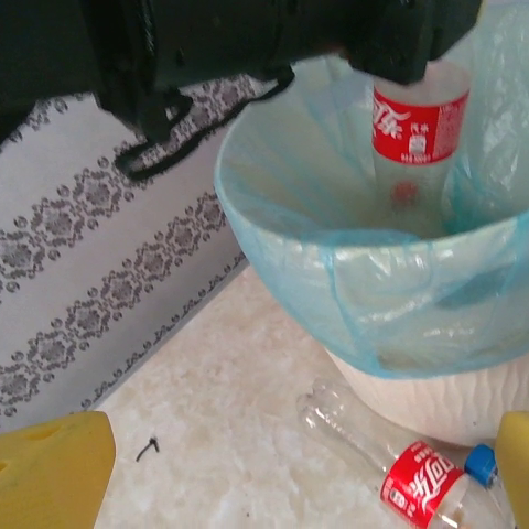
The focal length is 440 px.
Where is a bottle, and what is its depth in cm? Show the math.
Location: (421, 485)
Opposite edges: (379, 493), (422, 440)
Size in pixels = √((422 − 379)² + (493 − 440)²) = 68 px
Physical size ≈ 5.7 cm
Distance = focal length × physical size / size in pixels = 440 × 5.7 / 68 = 36.9 cm
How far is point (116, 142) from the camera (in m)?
0.549
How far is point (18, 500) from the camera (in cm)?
6.5
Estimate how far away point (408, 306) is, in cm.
20.8
